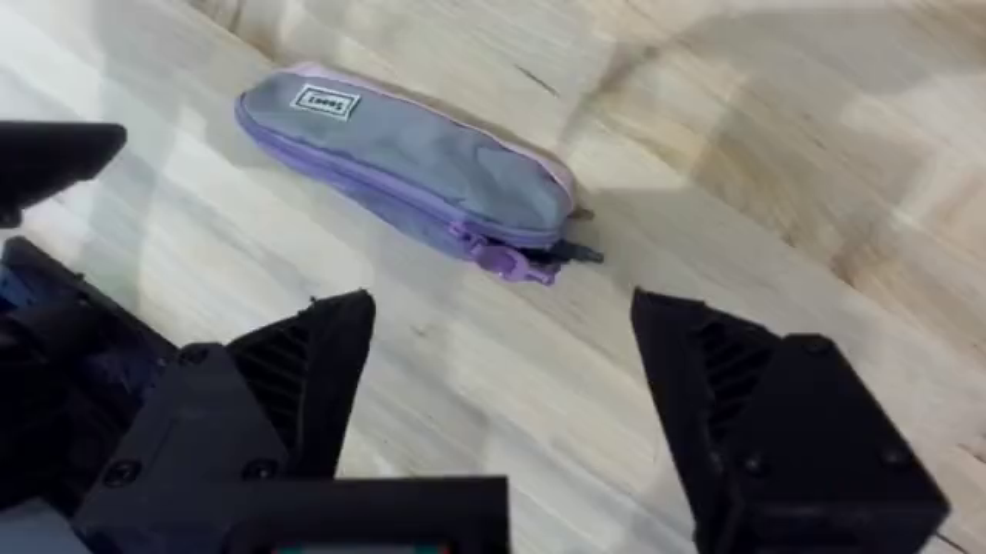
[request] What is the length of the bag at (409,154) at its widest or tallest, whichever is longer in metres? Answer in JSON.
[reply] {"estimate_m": 0.218}
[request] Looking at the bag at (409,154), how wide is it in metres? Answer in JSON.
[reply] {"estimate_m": 0.078}
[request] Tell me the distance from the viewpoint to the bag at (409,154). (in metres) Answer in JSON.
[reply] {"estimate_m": 0.332}
